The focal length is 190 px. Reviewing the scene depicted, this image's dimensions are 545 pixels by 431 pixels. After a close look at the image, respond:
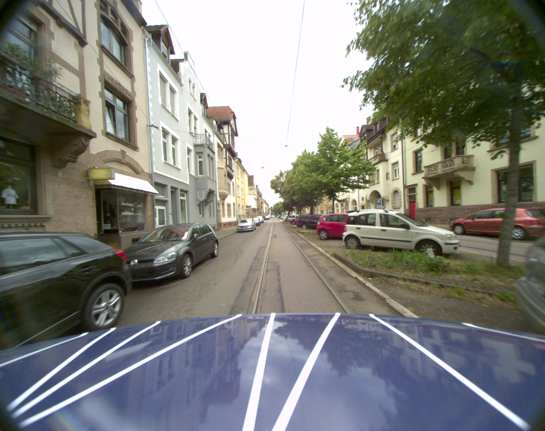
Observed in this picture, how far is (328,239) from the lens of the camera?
10802 mm

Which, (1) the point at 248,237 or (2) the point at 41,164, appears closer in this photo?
(2) the point at 41,164

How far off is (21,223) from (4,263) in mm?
4544

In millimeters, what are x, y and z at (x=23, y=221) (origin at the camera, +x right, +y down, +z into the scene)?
(-6484, 107, 4952)

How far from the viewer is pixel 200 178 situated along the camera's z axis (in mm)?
16554

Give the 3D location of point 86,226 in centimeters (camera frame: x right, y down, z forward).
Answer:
(-649, 30, 665)

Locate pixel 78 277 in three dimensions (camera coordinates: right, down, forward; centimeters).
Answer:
(-250, 76, 245)

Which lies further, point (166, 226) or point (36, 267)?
point (166, 226)

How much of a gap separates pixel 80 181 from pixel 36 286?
6.26 m

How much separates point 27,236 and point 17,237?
204 millimetres

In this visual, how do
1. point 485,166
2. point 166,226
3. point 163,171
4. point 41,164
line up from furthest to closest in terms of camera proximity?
point 485,166 > point 166,226 > point 163,171 > point 41,164

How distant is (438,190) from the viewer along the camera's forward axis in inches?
701

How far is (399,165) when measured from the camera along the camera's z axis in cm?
2304

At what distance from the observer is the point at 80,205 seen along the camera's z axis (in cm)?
648

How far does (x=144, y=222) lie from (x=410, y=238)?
1179 centimetres

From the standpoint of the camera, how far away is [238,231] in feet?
68.5

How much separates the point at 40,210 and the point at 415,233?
11.1 meters

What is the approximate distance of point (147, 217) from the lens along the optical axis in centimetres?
1023

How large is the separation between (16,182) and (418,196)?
27.7 m

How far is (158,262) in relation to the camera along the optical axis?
450 centimetres

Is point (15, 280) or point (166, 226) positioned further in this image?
point (166, 226)

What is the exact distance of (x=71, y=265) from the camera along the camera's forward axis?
2.51m

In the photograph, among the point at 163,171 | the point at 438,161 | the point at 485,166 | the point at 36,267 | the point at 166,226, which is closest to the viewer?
the point at 36,267
